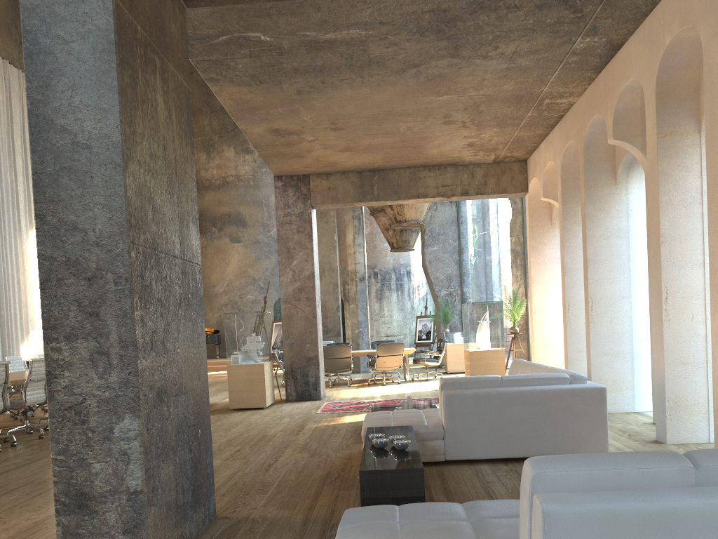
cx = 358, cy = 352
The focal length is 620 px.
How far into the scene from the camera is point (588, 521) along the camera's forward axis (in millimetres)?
1860

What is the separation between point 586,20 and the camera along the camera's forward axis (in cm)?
556

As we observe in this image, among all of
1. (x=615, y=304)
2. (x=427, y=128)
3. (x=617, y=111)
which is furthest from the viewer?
(x=427, y=128)

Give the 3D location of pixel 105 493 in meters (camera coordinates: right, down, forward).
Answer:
(-1.19, 0.66, 2.90)

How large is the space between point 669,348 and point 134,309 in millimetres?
4682

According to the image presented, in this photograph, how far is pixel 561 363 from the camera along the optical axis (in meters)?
10.4

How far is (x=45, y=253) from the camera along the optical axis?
113 inches

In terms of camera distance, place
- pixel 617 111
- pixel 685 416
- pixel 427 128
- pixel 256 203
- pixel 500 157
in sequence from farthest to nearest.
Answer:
1. pixel 256 203
2. pixel 500 157
3. pixel 427 128
4. pixel 617 111
5. pixel 685 416

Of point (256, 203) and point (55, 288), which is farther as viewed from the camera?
point (256, 203)

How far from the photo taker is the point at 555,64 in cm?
647

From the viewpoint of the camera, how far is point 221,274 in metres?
24.1

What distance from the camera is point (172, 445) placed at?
3287 mm

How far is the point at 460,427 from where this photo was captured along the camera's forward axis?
16.9 ft

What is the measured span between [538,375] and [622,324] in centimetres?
289

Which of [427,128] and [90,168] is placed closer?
[90,168]

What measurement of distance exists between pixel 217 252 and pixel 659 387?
20.7 meters

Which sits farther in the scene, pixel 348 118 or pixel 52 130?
pixel 348 118

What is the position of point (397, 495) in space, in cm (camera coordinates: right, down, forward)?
(22, 82, 352)

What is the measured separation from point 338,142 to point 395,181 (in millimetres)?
1866

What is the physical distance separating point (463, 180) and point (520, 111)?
2.50m

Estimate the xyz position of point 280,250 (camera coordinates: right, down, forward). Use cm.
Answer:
(-134, -174, 1052)

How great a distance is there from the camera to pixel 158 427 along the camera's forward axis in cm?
310

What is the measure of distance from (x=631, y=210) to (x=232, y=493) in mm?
29375
